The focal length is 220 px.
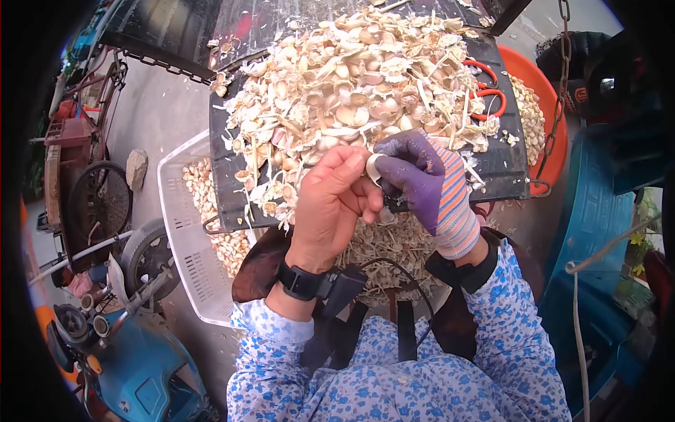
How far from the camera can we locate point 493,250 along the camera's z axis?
7.65 inches

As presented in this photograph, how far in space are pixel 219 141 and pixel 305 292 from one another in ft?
0.97

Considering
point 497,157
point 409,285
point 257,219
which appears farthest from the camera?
point 409,285

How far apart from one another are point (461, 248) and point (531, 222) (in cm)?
76.7

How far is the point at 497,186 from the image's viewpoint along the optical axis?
10.72 inches

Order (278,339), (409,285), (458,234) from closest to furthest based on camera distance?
(458,234), (278,339), (409,285)

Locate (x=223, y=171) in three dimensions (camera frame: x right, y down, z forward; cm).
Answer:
(-22.3, -7.7, 32.7)

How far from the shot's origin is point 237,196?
32.6 centimetres

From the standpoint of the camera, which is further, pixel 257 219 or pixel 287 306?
pixel 257 219

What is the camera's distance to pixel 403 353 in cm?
30.7

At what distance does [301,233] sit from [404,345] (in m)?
0.27

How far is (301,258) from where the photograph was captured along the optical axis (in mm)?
213

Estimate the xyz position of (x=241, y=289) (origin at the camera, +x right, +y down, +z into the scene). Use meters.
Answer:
(-0.159, 0.108, 0.275)

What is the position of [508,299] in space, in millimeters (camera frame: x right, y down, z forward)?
(183, 98, 186)

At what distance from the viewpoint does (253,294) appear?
0.27 meters

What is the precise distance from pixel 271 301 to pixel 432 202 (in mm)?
202

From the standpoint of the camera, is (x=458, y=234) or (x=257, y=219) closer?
(x=458, y=234)

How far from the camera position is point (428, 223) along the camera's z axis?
186mm

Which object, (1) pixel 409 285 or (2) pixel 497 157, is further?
(1) pixel 409 285

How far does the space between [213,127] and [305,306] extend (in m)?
0.34

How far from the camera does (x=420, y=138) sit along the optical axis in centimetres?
17.9

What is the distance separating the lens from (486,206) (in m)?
0.60

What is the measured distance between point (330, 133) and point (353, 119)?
0.110 feet
